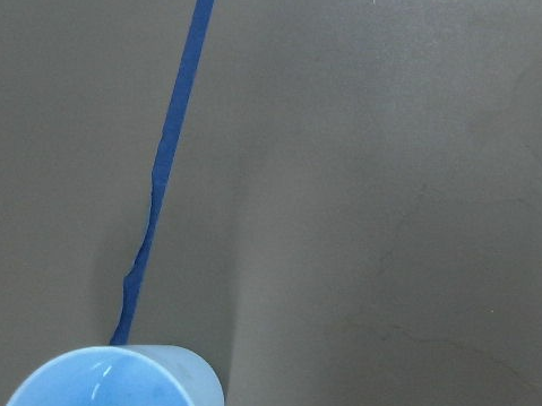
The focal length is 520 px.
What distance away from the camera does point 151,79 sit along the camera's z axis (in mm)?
281

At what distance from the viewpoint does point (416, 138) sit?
0.265m

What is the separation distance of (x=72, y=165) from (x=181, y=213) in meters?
0.065

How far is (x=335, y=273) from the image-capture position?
26.0 centimetres

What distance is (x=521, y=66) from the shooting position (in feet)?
0.869

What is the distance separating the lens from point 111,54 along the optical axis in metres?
0.285

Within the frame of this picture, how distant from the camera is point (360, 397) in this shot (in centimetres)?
25.2

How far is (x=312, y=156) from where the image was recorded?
26.8 cm

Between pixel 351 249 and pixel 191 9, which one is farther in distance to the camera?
pixel 191 9

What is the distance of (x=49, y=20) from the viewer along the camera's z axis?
0.954 feet

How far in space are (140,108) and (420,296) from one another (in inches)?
6.86

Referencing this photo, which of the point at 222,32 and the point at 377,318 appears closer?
the point at 377,318

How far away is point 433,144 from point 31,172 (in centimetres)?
21.2

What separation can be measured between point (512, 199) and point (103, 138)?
21.3 centimetres

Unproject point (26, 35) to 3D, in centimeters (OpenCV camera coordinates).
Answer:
(-13.6, -9.3, 29.1)

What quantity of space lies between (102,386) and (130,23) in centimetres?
18.8

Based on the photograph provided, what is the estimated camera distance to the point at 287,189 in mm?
267

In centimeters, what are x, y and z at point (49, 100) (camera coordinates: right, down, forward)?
(-12.0, -5.6, 28.5)

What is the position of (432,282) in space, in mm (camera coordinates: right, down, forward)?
(79, 39, 256)

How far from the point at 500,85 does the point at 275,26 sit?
0.401 feet

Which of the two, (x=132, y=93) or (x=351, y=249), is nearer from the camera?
(x=351, y=249)
